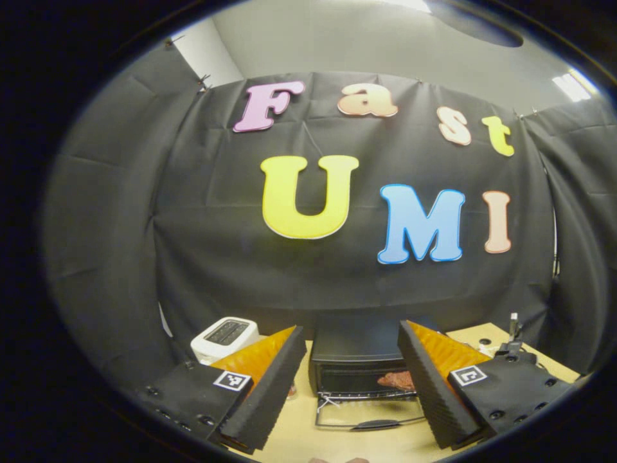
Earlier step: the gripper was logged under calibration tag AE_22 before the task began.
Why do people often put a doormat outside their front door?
It lets visitors wipe dirt off their shoes before coming inside.

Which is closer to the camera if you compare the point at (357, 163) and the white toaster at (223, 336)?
the white toaster at (223, 336)

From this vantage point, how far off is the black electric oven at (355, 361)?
13.3 inches

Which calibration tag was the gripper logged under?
Tag AE_22

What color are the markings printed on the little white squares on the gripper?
Black

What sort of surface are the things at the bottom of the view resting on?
A light tan tabletop

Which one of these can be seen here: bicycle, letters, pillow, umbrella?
Letters

